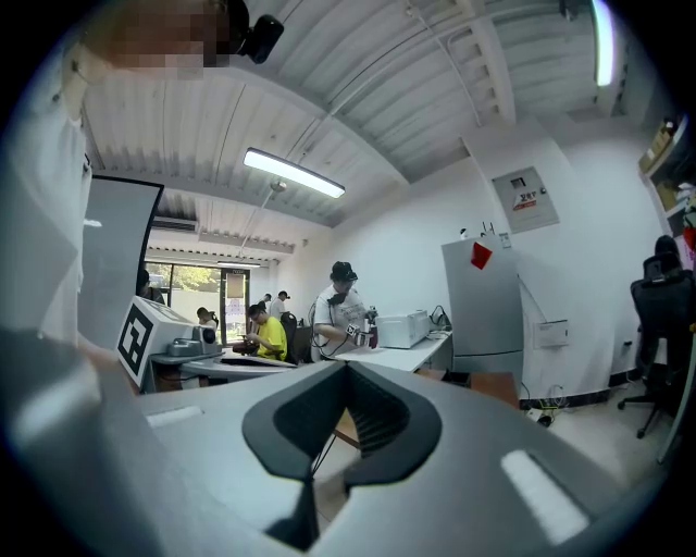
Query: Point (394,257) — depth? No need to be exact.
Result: approximately 221 cm
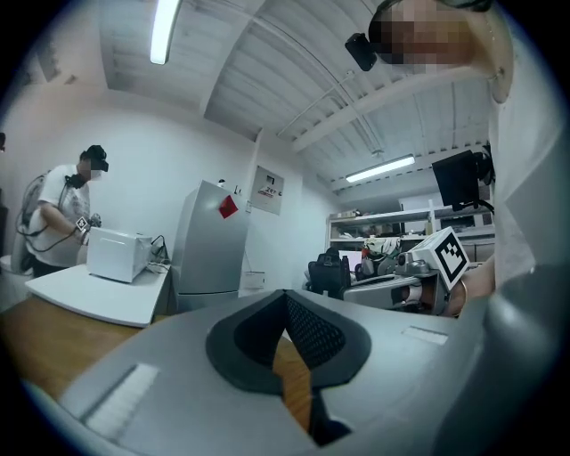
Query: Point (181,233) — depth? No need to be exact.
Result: approximately 93 cm
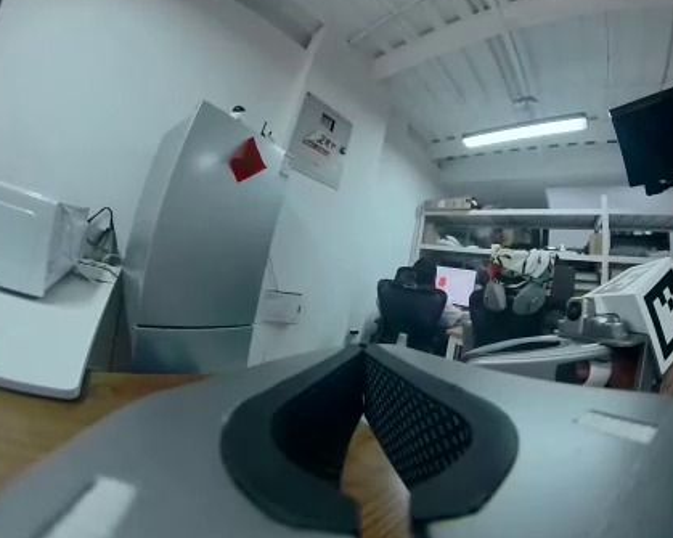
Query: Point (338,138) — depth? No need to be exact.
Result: approximately 166 cm
